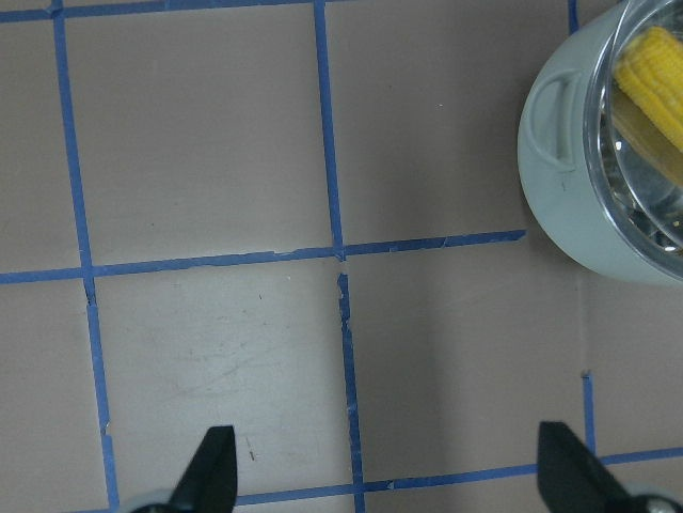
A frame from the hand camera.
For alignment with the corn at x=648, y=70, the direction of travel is right.
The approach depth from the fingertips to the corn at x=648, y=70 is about 25 centimetres.
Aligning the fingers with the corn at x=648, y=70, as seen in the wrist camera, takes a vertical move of 18 centimetres up.
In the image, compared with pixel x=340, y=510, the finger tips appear higher.
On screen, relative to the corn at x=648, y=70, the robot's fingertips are lower.
